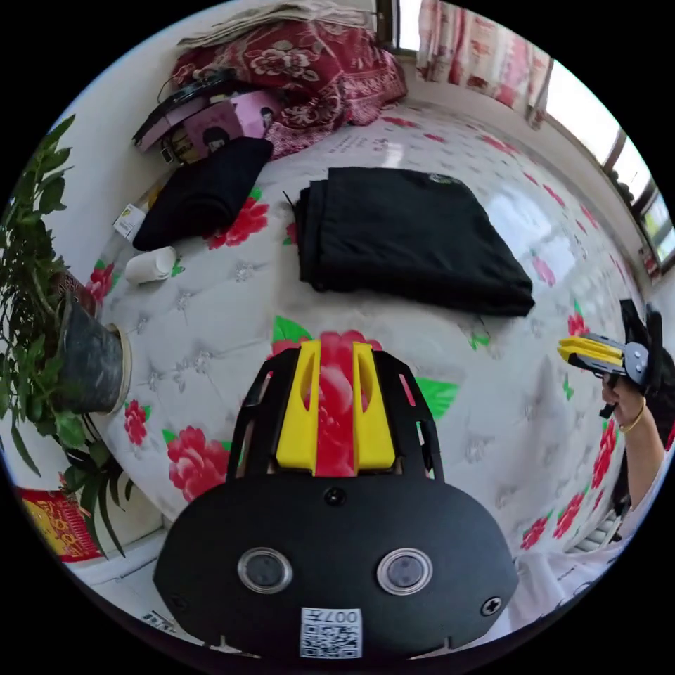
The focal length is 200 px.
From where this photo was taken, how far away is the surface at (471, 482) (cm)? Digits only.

17.7

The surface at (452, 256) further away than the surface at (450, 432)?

Yep

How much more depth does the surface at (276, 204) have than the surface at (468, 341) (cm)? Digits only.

6.7

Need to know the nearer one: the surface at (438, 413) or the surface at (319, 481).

surface at (319, 481)

